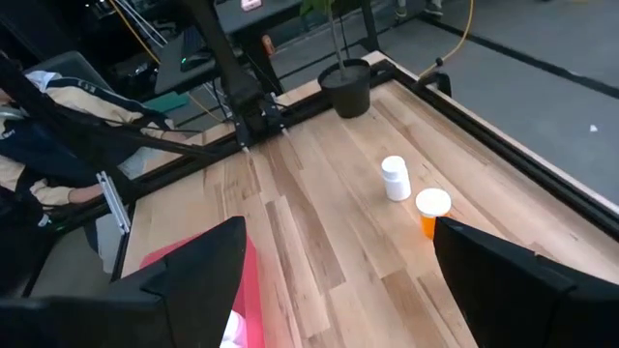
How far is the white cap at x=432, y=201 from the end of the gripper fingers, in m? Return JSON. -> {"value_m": 0.349}
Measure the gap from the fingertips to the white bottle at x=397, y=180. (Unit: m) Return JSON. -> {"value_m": 0.401}
